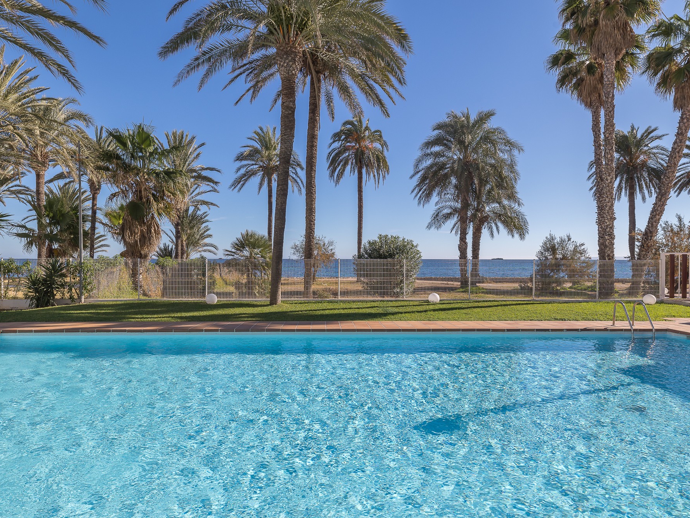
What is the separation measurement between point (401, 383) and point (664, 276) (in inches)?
686

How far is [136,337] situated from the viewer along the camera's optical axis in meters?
9.95

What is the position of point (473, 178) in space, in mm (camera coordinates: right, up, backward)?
(7870, 4959, -24991)

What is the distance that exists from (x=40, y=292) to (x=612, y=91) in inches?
1017

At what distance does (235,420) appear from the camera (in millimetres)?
5130

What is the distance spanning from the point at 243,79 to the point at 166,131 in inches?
579

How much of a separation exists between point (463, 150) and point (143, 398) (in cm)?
2304

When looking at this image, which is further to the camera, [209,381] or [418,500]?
[209,381]

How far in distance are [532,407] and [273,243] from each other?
10.4 metres

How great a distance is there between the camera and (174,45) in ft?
41.7

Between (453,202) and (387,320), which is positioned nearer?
(387,320)

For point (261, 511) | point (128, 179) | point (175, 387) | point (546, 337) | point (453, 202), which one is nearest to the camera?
point (261, 511)

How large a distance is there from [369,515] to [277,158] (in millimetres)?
27677

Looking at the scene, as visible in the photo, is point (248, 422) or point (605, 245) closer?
point (248, 422)

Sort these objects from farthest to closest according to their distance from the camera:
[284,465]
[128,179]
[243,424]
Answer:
[128,179]
[243,424]
[284,465]

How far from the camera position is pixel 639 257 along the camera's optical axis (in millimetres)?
20795

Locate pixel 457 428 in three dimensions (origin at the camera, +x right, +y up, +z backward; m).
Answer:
(1.37, -2.07, -4.98)

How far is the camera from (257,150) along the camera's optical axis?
2869 cm

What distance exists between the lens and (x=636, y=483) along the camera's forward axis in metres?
3.77

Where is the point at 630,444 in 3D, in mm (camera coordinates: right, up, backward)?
(3168, -2059, -4580)

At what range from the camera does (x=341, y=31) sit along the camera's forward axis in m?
13.1

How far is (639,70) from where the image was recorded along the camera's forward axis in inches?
842

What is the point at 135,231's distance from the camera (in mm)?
17733
